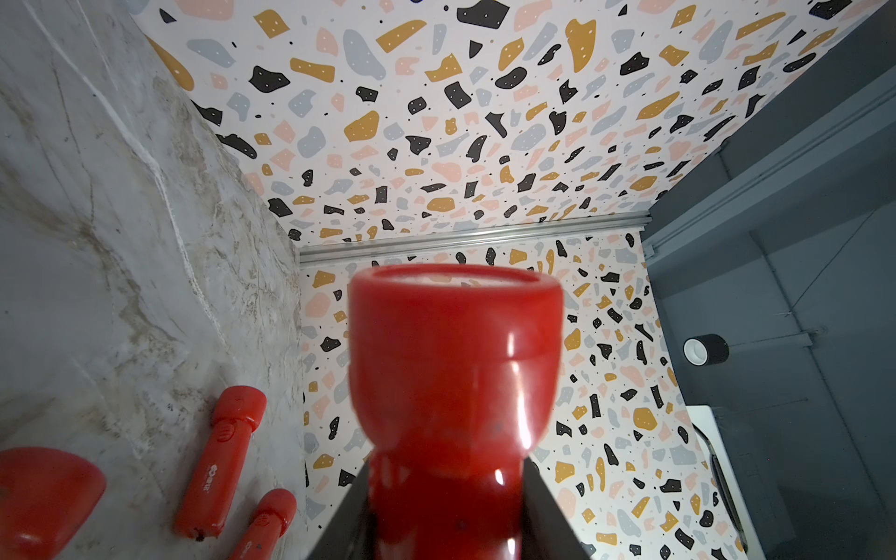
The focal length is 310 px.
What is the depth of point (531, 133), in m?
0.549
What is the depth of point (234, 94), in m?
0.389
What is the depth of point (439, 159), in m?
0.561
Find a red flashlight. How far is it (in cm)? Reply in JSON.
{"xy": [241, 405], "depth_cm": 31.9}
